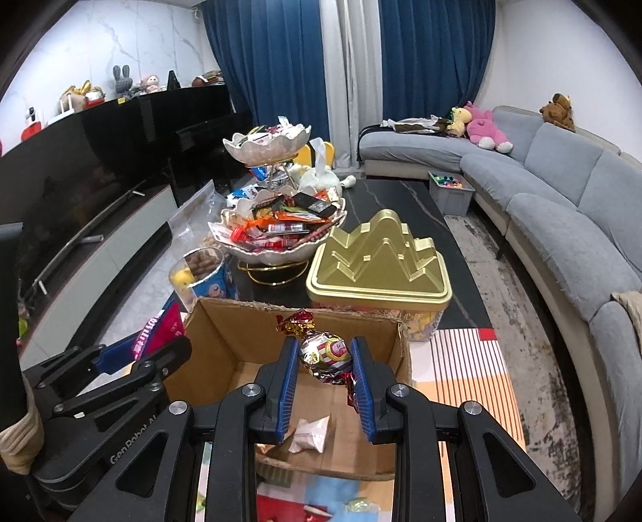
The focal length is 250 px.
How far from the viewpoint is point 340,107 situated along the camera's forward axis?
1963mm

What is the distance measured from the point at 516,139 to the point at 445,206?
1033mm

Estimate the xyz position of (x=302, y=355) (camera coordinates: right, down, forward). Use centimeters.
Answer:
(-1.1, 3.8, 11.6)

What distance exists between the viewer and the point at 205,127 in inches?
55.32

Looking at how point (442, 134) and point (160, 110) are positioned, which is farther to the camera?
point (442, 134)

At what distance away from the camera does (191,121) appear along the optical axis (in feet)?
5.28

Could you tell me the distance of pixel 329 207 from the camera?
18.32 inches

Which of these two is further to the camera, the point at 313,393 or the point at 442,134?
the point at 442,134

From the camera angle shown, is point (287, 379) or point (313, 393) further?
point (313, 393)

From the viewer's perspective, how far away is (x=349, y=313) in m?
0.23

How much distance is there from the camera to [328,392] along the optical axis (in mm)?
313

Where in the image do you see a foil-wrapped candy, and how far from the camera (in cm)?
(325, 351), 11.1 cm

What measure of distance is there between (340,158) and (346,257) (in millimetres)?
2283

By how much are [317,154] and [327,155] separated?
0.45m

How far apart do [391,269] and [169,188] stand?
5.313ft

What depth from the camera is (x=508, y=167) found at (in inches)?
45.17

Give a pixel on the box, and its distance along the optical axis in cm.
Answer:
(241, 329), 28.7 cm

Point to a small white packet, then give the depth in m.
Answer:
(311, 436), 0.241 m

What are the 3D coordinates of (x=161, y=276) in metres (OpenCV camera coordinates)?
(-0.958, 0.002, 1.222)

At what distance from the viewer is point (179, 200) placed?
1458mm
